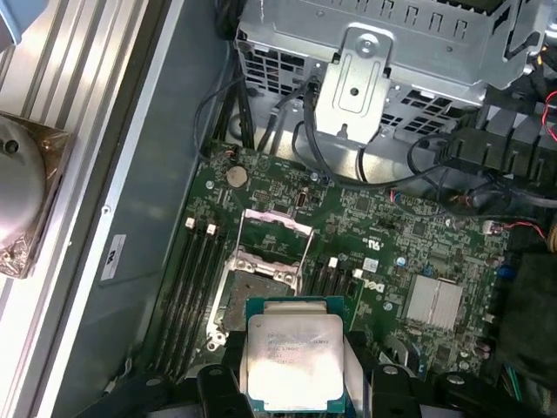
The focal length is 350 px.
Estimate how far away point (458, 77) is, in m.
0.254
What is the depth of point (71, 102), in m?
0.367
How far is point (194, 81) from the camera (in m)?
0.268
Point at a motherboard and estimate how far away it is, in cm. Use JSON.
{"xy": [411, 267], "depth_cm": 32.6}
